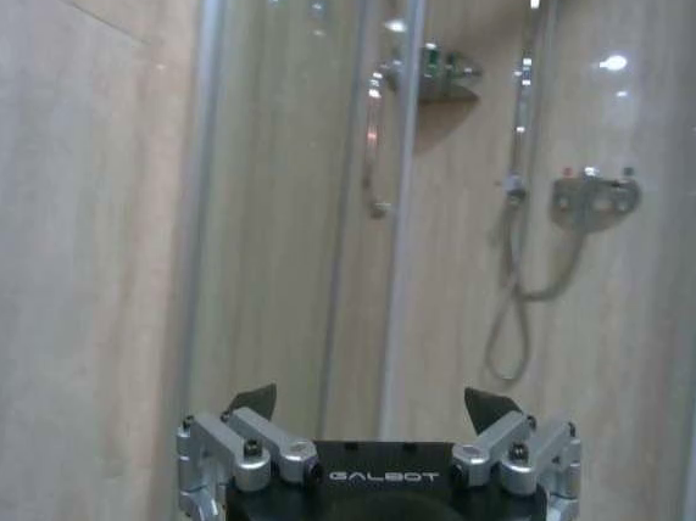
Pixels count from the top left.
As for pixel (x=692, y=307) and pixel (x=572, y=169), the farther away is pixel (x=572, y=169).
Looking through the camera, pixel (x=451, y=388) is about 128.4cm away.
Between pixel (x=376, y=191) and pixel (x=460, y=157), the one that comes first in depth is pixel (x=376, y=191).
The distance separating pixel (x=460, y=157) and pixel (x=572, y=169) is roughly 33.9cm.
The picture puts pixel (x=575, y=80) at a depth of 115.2cm.
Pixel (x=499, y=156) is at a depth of 125.9cm.
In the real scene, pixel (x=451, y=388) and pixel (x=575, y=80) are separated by 78.6cm, point to point.
